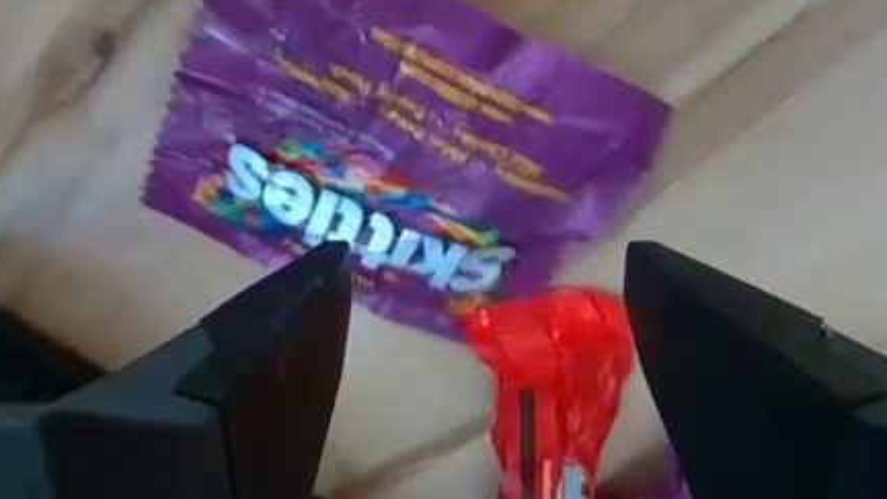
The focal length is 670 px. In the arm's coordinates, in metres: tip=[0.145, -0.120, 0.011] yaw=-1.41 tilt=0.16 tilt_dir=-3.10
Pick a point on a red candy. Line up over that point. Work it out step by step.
Red candy: at (553, 397)
Spot straight below the gripper: (493, 201)
Offset right in the picture ≈ 0.013 m
Offset up in the picture ≈ -0.042 m
Picture right, in the arm's axes = (cos(yaw), sin(yaw)) = (cos(-1.41), sin(-1.41)) = (0.160, -0.987)
Picture up, in the arm's axes = (-sin(yaw), cos(yaw)) = (0.987, 0.160)
Move = offset right · picture right + offset up · picture up = 0.013 · (0.160, -0.987) + (-0.042) · (0.987, 0.160) = (-0.039, -0.020) m
New position = tip + move = (0.145, -0.120) + (-0.039, -0.020) = (0.106, -0.140) m
Distance to move = √((-0.039)² + (-0.020)²) = 0.044 m
Lined up before the move (within 0.02 m)? 0.044 ≥ 0.02, so no
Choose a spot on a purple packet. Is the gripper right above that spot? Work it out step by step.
Purple packet: at (391, 120)
Spot straight below the gripper: (493, 201)
Offset right in the picture ≈ -0.019 m
Offset up in the picture ≈ 0.017 m
Picture right, in the arm's axes = (cos(yaw), sin(yaw)) = (cos(-1.41), sin(-1.41)) = (0.160, -0.987)
Picture up, in the arm's axes = (-sin(yaw), cos(yaw)) = (0.987, 0.160)
Move = offset right · picture right + offset up · picture up = -0.019 · (0.160, -0.987) + 0.017 · (0.987, 0.160) = (0.014, 0.021) m
New position = tip + move = (0.145, -0.120) + (0.014, 0.021) = (0.159, -0.099) m
Distance to move = √(0.014² + 0.021²) = 0.025 m
Lined up (within 0.02 m)? 0.025 ≥ 0.02, so no
